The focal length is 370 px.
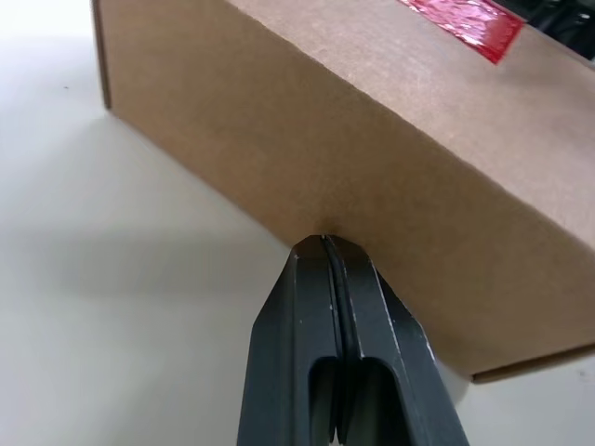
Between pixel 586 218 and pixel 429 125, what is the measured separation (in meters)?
0.035

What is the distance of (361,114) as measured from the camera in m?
0.073

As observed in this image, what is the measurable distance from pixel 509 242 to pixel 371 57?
49 mm

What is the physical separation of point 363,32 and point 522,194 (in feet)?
0.166

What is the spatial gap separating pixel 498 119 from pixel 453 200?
0.026 metres

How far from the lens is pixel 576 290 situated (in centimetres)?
7.1

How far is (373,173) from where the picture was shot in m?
0.079

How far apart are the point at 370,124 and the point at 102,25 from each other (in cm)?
8.5

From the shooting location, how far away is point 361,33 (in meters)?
0.084

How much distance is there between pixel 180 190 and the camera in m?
0.121

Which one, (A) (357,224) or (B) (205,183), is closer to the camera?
(A) (357,224)

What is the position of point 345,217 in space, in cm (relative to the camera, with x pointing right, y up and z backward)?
(1.2, 0.2, -9.0)

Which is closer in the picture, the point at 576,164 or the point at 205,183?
the point at 576,164

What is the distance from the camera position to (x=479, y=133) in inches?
2.99

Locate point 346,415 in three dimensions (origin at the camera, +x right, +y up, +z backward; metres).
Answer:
(0.008, -0.033, -0.062)

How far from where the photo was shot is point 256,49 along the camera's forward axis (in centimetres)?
7.8

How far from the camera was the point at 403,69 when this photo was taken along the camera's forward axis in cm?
8.2

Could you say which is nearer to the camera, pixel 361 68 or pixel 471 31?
pixel 361 68

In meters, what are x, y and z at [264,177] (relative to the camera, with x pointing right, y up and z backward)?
(-0.009, 0.013, -0.099)

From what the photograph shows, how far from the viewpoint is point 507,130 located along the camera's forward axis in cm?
8.1

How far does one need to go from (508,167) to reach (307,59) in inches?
1.79
